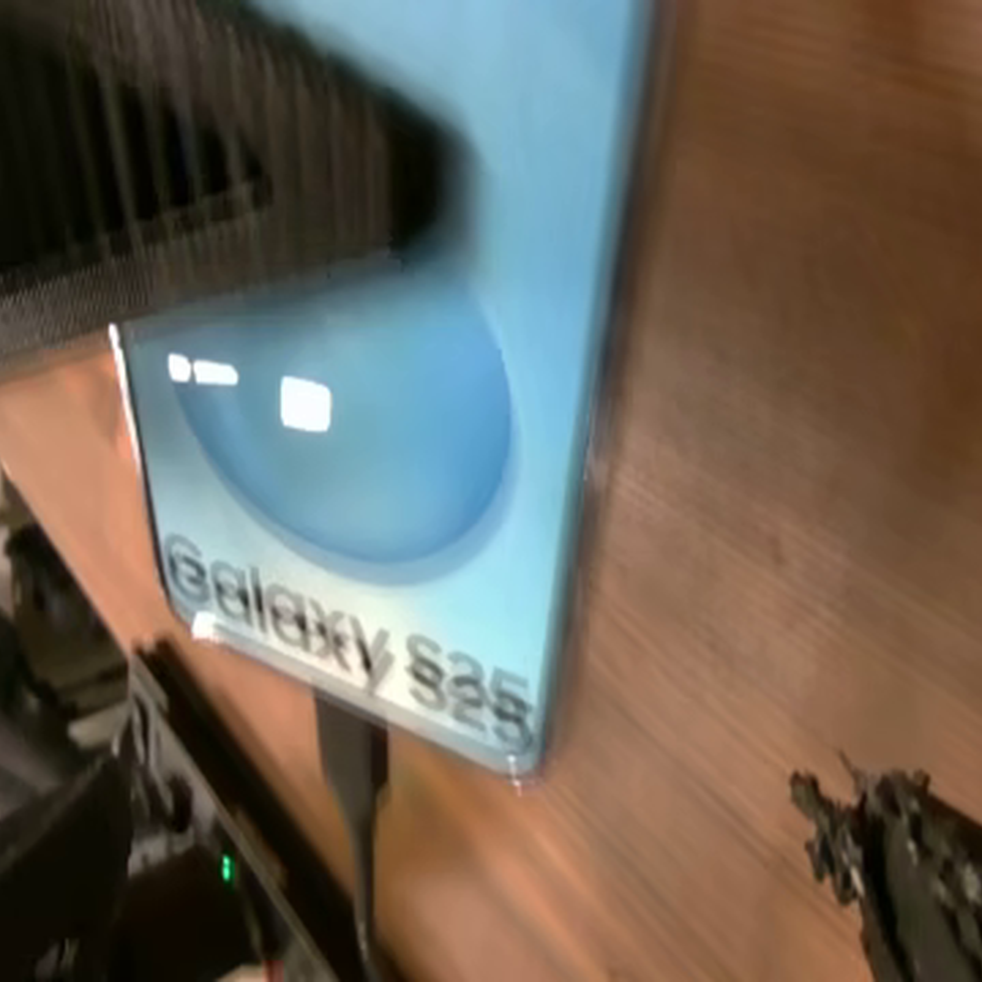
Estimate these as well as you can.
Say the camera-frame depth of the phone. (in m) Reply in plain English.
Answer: The phone is at a depth of 0.103 m.
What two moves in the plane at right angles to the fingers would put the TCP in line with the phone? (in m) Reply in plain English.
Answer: Lining up the fingers on the phone means moving them 0.015 m to the left and 0.037 m up.
